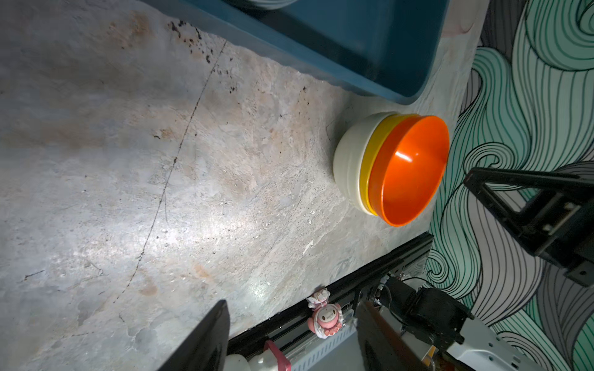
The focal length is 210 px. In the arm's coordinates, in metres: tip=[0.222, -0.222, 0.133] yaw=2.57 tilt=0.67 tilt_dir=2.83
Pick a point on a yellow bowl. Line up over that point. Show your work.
Yellow bowl: at (374, 151)
Where the gripper would land: (204, 215)
Gap right in the picture: about 0.144 m
Gap up in the picture: about 0.051 m
Picture right, in the arm's axes = (cos(yaw), sin(yaw)) = (cos(2.57), sin(2.57)) = (-0.841, 0.541)
Picture up, in the arm's axes = (-sin(yaw), cos(yaw)) = (-0.541, -0.841)
Move = gap right * picture right + gap up * picture up = 0.144 * (-0.841, 0.541) + 0.051 * (-0.541, -0.841) = (-0.149, 0.035) m
Goal = tip + move = (0.222, -0.222) + (-0.149, 0.035) = (0.073, -0.187) m
Distance to move = sqrt((-0.149)^2 + 0.035^2) = 0.153 m
Already lined up (within 0.02 m)? 0.153 >= 0.02, so no
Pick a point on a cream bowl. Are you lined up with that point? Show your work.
Cream bowl: at (349, 161)
Where the gripper would land: (204, 215)
Gap right in the picture: about 0.141 m
Gap up in the picture: about 0.038 m
Picture right, in the arm's axes = (cos(yaw), sin(yaw)) = (cos(2.57), sin(2.57)) = (-0.841, 0.541)
Picture up, in the arm's axes = (-sin(yaw), cos(yaw)) = (-0.541, -0.841)
Move = gap right * picture right + gap up * picture up = 0.141 * (-0.841, 0.541) + 0.038 * (-0.541, -0.841) = (-0.139, 0.044) m
Goal = tip + move = (0.222, -0.222) + (-0.139, 0.044) = (0.083, -0.178) m
Distance to move = sqrt((-0.139)^2 + 0.044^2) = 0.146 m
Lined up (within 0.02 m)? 0.146 >= 0.02, so no
